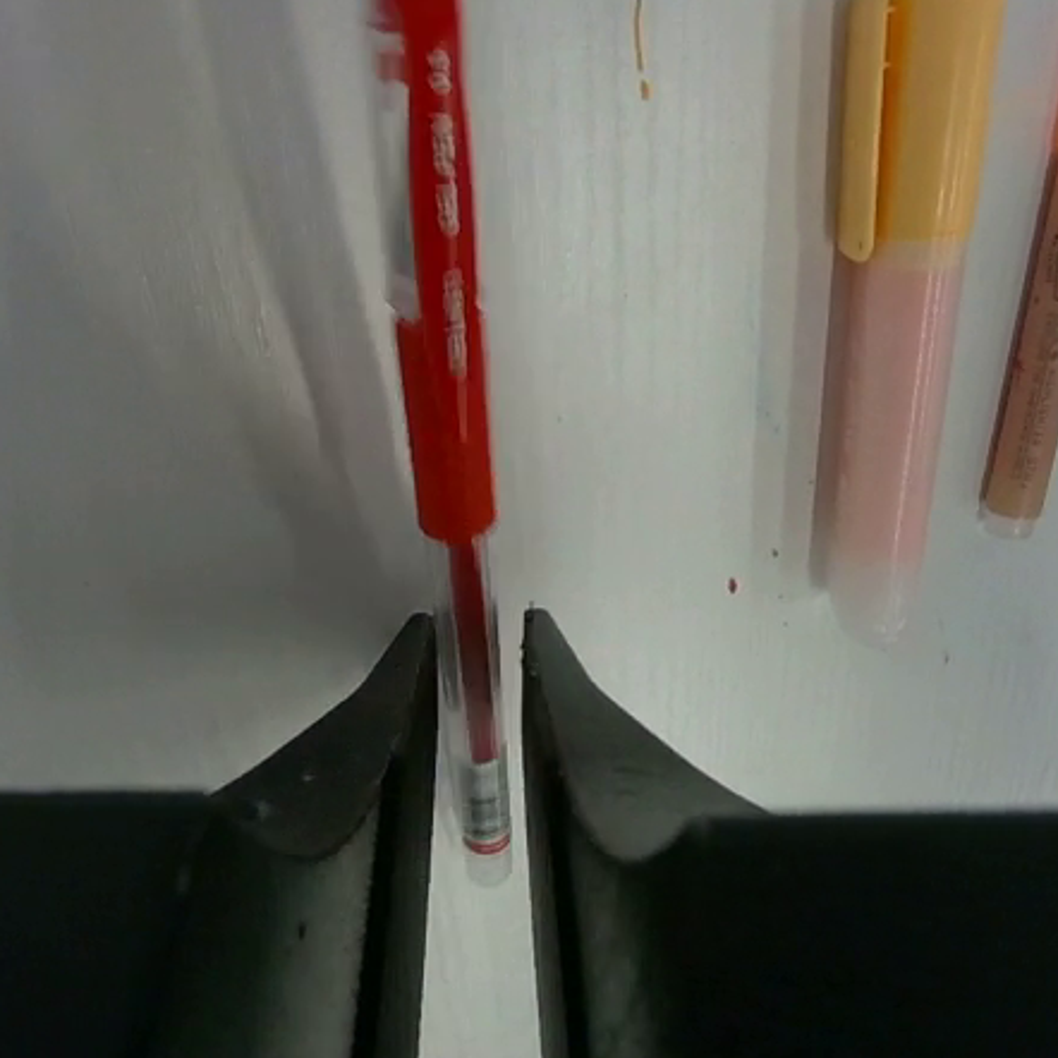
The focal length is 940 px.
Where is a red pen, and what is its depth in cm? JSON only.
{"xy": [415, 8], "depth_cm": 10.9}
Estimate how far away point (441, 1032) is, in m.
0.190
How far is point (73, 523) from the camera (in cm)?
11.9
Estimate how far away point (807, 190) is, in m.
0.155
